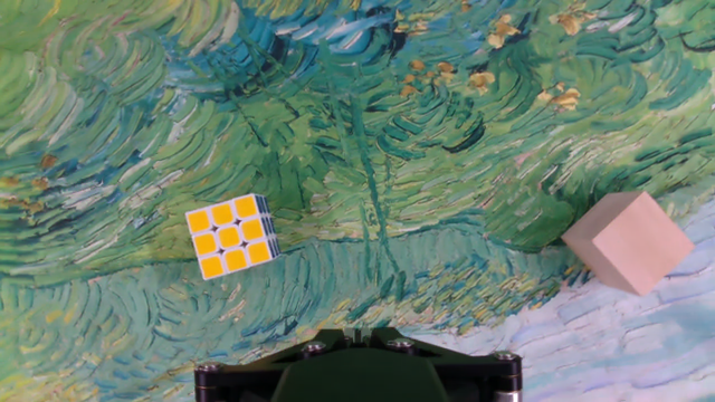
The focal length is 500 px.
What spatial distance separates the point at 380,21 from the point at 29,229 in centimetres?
35.7

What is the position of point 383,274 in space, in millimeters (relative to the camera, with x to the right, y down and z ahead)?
(20, 59, 450)

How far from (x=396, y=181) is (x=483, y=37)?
5.91 inches

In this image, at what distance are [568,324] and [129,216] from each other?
0.401 m

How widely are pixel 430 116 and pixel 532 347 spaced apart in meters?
0.226

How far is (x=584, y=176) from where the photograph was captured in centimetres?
45.3

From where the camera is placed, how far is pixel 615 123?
454mm

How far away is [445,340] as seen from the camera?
451 mm

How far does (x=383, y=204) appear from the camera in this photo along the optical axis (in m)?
0.450

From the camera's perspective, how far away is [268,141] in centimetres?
44.6

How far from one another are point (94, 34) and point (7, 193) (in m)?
0.159

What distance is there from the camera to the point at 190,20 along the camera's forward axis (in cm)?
44.6

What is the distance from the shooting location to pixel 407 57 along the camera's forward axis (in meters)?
0.450

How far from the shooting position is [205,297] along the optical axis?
44.5cm

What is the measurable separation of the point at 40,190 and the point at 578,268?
1.572 ft

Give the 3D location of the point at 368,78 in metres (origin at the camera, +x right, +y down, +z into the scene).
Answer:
(0.006, -0.115, 0.450)

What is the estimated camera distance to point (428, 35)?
17.74 inches

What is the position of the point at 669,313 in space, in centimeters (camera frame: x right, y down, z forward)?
(27.7, 9.5, 45.5)
